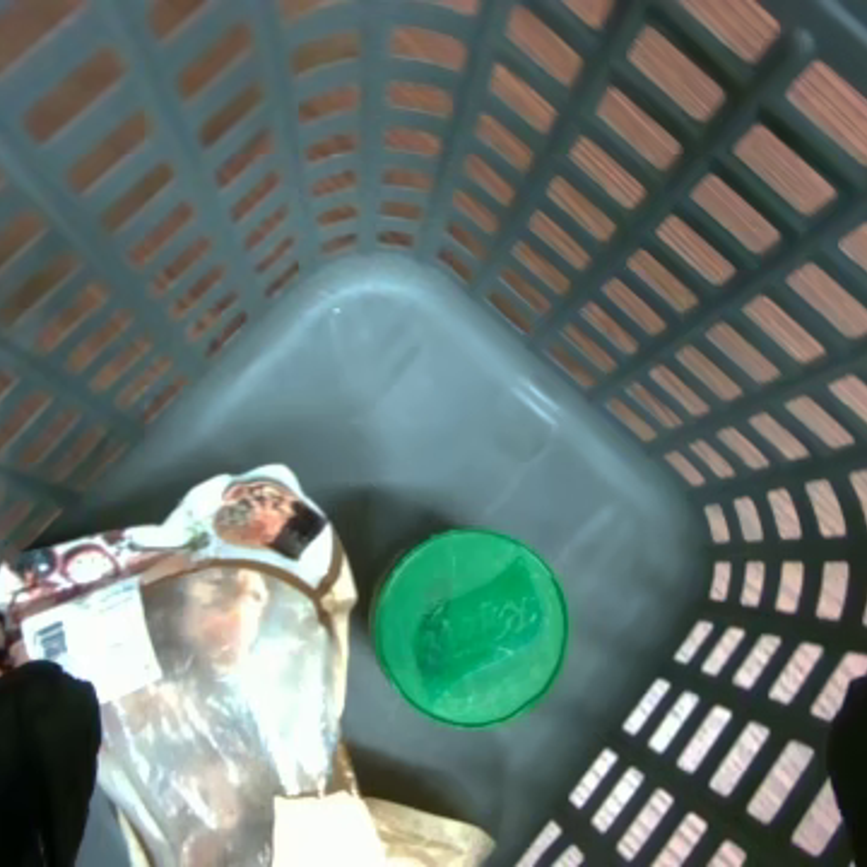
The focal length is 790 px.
What's the distance from the claw tips to the green-lidded jar?
Roughly 168 mm
